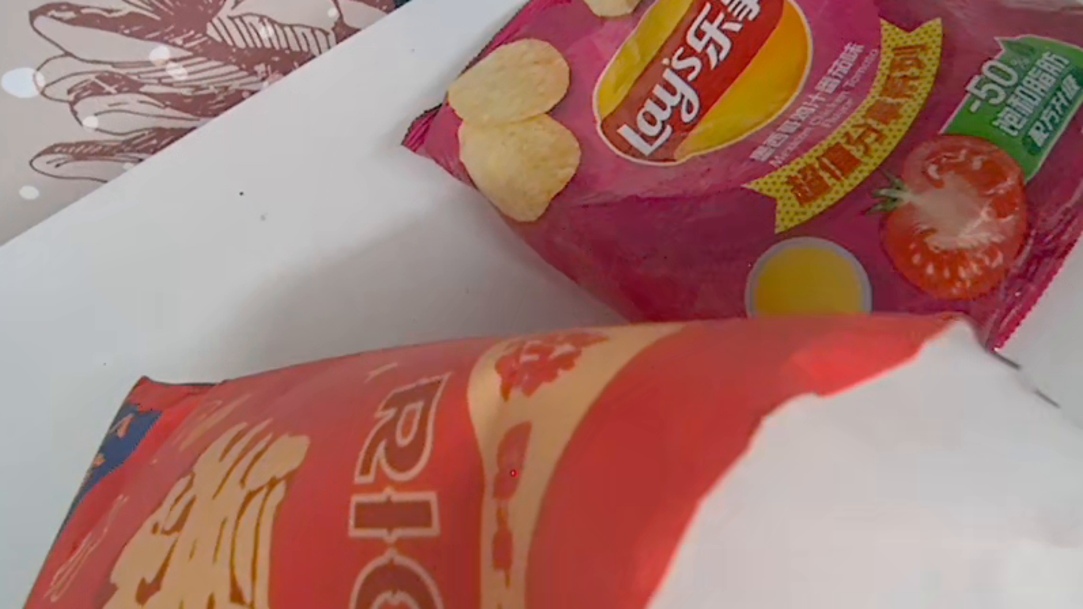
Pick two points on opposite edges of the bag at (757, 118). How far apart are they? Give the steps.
Real size ≈ 24.3 cm
Edge pixels: (513, 22), (1073, 242)
Size in the image = √((1073 - 513)² + (242 - 22)²) = 602 px
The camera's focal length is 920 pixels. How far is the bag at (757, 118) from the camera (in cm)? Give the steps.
Distance = focal length · real size / size in the image = 920 · 24.3 / 602 = 37.1 cm
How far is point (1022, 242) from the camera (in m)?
0.31
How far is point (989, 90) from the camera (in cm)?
31.5
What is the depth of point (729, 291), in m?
0.32
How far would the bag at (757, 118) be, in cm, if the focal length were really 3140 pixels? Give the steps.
Distance = focal length · real size / size in the image = 3140 · 24.3 / 602 = 126.7 cm
